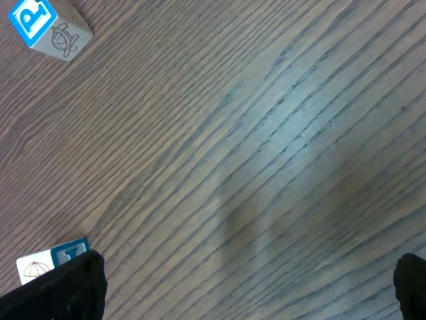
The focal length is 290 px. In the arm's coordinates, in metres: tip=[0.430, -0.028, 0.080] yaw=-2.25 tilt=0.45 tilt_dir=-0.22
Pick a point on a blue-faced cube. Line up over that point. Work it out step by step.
Blue-faced cube: at (46, 27)
Where the gripper would land: (287, 213)
Offset right in the image ≈ -0.156 m
Offset up in the image ≈ 0.118 m
Image right, in the arm's axes = (cos(yaw), sin(yaw)) = (cos(-2.25), sin(-2.25)) = (-0.628, -0.778)
Image up, in the arm's axes = (-sin(yaw), cos(yaw)) = (0.778, -0.628)
Move = offset right * image right + offset up * image up = -0.156 * (-0.628, -0.778) + 0.118 * (0.778, -0.628) = (0.190, 0.047) m
New position = tip + move = (0.430, -0.028) + (0.190, 0.047) = (0.620, 0.019) m
Length of the move = sqrt(0.190^2 + 0.047^2) = 0.196 m
Lined up before the move (within 0.02 m)? 0.196 >= 0.02, so no
